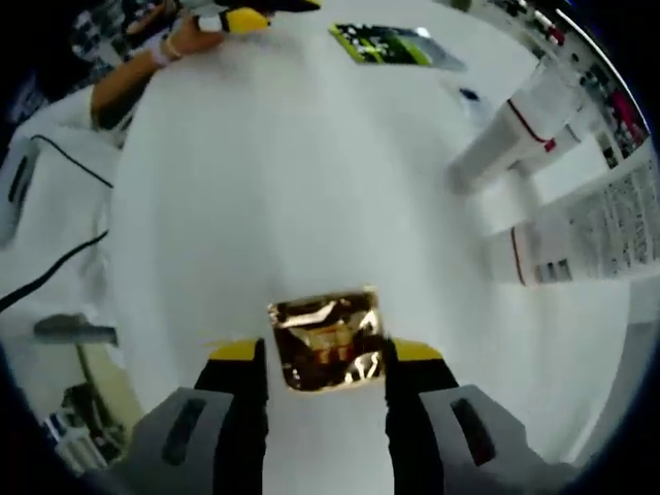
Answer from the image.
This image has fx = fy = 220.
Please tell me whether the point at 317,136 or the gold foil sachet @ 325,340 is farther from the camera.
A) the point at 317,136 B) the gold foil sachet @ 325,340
A)
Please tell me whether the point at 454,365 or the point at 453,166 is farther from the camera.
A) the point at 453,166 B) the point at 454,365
A)
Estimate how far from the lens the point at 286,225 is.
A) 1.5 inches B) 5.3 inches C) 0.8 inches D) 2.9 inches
B)
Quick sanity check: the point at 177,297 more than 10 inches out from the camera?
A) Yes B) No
B)
